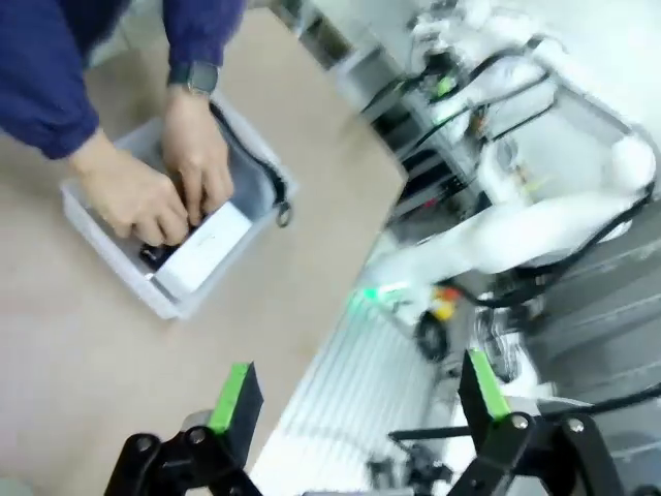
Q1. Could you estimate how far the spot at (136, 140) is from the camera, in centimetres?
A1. Approximately 43.3 centimetres

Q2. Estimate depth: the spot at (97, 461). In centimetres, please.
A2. Approximately 33.1 centimetres

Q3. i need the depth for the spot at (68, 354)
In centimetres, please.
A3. Approximately 34.9 centimetres

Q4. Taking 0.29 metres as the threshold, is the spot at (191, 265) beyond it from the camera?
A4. Yep

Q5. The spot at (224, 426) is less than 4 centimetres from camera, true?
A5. Nope

